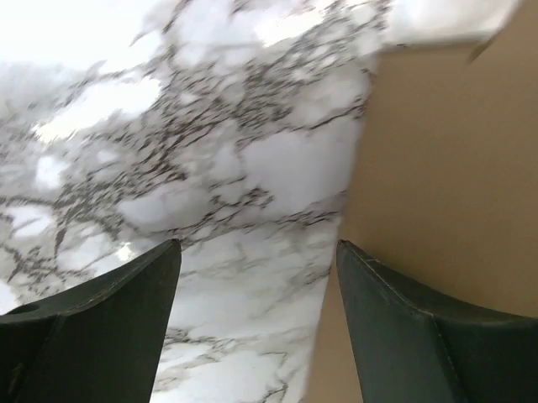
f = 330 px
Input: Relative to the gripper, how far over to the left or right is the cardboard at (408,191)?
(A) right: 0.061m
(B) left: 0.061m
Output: (A) right: 0.061m
